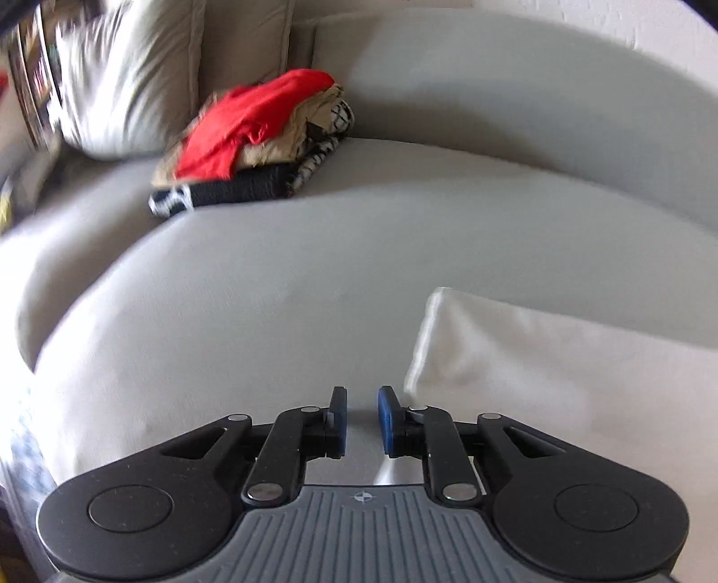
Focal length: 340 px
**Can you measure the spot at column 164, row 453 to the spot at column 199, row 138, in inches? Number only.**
17.7

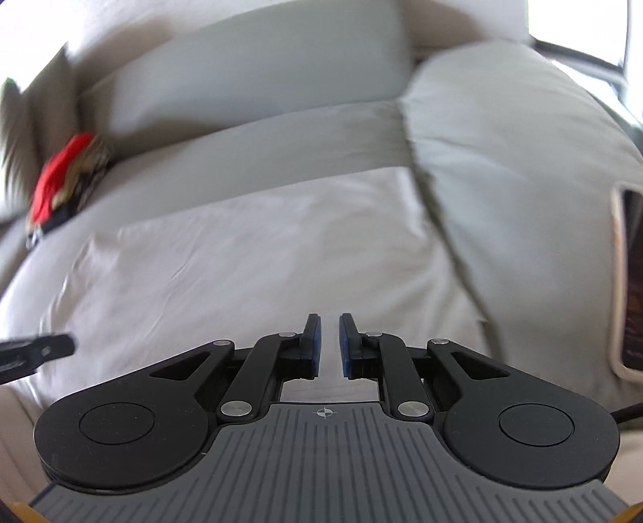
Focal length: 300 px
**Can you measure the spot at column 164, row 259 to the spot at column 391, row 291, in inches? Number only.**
9.5

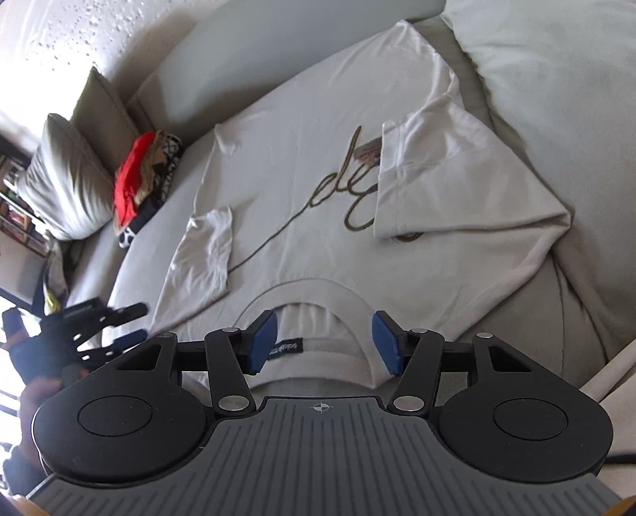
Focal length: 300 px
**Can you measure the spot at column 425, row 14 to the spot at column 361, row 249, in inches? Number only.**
18.4

